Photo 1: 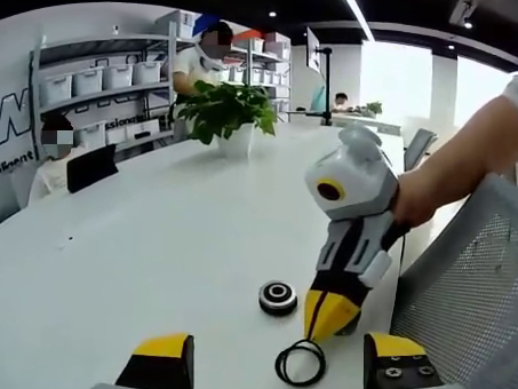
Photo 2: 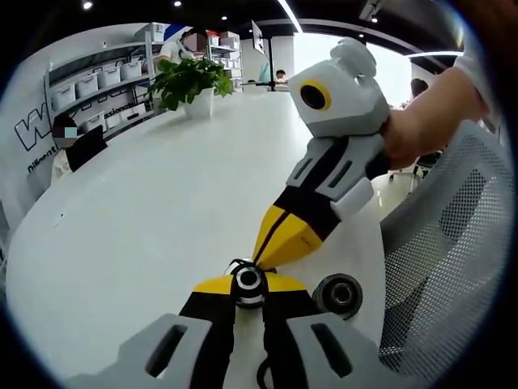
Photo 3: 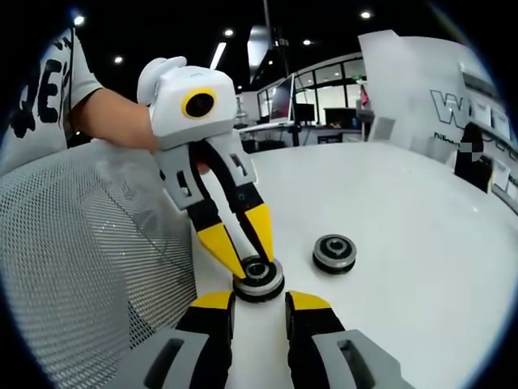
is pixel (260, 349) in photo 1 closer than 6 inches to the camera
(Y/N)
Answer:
N
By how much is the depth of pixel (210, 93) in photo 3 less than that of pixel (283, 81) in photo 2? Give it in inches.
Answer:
138.8 inches
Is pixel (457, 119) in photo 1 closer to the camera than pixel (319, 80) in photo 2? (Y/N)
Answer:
N
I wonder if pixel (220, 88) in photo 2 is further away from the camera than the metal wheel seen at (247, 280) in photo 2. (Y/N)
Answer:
Y
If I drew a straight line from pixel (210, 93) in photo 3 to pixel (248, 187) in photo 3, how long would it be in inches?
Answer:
about 3.3 inches
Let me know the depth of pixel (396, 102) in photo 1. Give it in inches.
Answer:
about 164.4 inches
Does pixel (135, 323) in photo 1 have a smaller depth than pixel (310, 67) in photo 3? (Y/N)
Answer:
Y
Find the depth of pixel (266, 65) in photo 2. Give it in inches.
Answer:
about 58.5 inches
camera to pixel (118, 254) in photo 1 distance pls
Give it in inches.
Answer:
about 14.2 inches
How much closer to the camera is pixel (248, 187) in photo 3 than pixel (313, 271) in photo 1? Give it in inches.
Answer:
6.4 inches
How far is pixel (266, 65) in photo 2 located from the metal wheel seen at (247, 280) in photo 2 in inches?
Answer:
about 80.1 inches
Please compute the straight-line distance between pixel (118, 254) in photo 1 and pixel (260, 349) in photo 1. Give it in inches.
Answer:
about 11.7 inches
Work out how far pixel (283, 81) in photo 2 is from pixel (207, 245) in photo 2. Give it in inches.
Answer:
about 182.7 inches
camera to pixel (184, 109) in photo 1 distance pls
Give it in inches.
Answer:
about 31.3 inches
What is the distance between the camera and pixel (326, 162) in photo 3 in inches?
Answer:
about 18.4 inches
